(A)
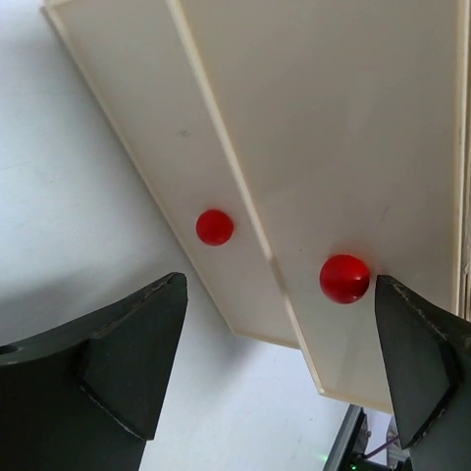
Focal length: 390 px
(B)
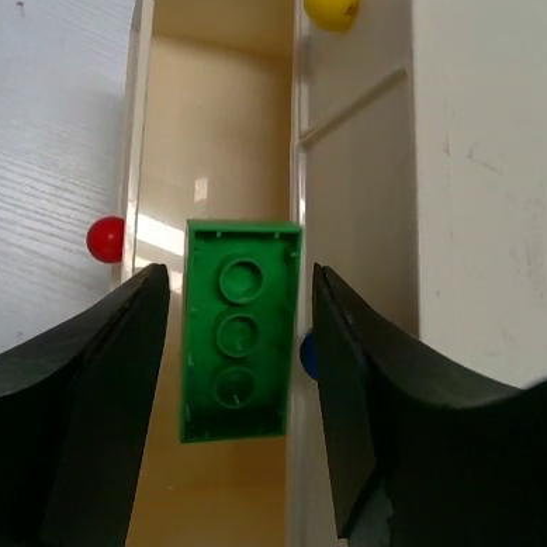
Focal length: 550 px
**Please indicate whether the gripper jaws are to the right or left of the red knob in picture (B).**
right

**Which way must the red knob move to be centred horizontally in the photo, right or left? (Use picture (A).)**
left

